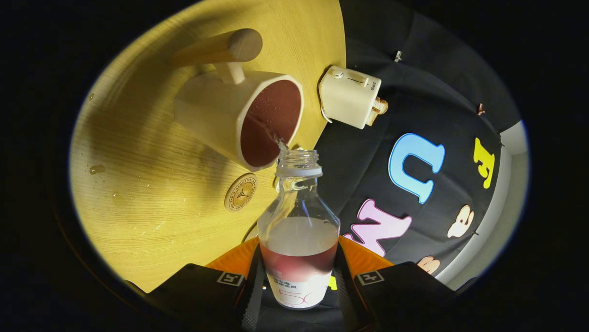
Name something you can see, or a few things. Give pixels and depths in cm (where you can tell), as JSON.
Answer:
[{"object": "cream cup", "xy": [239, 118], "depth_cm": 7.0}, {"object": "round wooden coaster", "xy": [240, 192], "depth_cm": 28.1}, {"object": "clear uncapped bottle", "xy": [297, 241]}, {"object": "wooden handle", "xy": [220, 48]}, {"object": "cream toaster", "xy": [350, 96], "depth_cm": 35.7}, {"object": "wooden table", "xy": [148, 193]}]

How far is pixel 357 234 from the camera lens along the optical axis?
2.023 feet

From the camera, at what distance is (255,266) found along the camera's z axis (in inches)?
3.30

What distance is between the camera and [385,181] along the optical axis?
2.014 ft

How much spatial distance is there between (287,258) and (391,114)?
2.716 ft

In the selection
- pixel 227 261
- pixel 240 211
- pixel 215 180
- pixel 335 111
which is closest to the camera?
pixel 227 261

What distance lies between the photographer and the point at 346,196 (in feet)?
2.129

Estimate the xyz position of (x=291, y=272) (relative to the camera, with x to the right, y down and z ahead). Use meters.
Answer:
(-0.004, 0.087, 0.088)

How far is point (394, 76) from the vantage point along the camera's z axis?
650 millimetres

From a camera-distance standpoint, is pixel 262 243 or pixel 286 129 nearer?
pixel 262 243

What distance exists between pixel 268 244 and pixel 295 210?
0.112 feet

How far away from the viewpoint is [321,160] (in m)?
0.692

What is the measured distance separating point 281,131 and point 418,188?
749 millimetres

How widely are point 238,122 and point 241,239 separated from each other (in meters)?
0.388

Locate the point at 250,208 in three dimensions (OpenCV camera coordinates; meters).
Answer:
(-0.102, 0.110, 0.343)

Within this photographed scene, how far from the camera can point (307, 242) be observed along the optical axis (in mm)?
89

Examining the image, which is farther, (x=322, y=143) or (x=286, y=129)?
(x=322, y=143)

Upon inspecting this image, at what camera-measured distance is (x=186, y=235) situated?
0.183 meters
